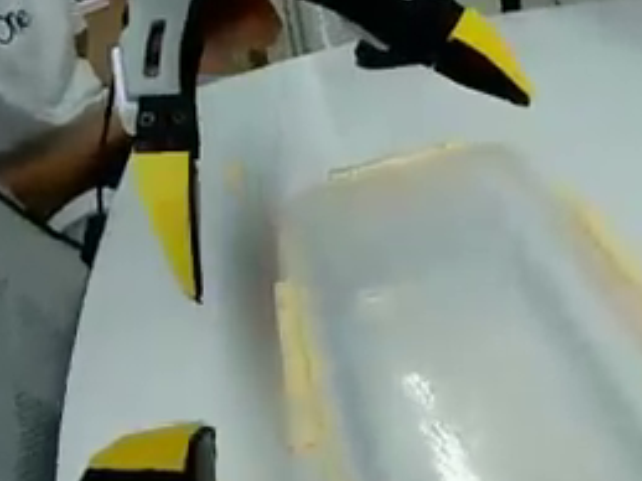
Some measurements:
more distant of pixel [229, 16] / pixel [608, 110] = pixel [608, 110]
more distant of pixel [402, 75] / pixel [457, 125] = pixel [402, 75]
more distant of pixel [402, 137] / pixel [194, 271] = pixel [402, 137]
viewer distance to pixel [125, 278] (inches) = 13
